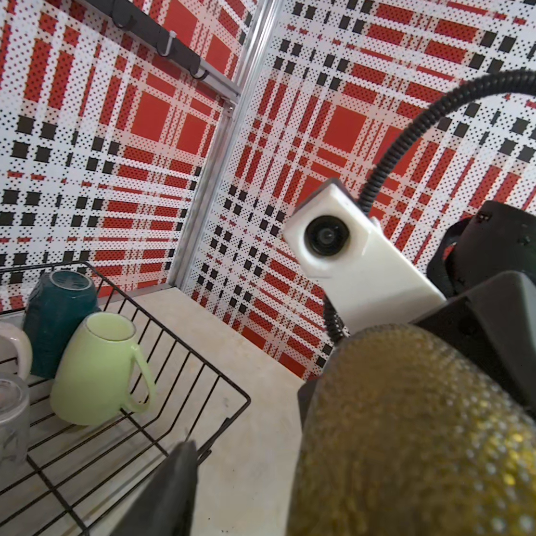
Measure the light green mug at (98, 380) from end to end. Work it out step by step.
Actual span ≈ 11.7 cm
Endpoints: (81, 323), (110, 418)
Apparent span = √((110 - 81)² + (418 - 323)²) = 99 px
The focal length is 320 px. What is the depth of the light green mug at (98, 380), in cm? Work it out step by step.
Depth = focal length · actual span / apparent span = 320 · 11.7 / 99 = 37.8 cm
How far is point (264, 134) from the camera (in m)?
0.742
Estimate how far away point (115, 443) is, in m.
0.400
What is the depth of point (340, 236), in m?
0.152
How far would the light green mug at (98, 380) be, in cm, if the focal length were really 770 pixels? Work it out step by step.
Depth = focal length · actual span / apparent span = 770 · 11.7 / 99 = 91.0 cm
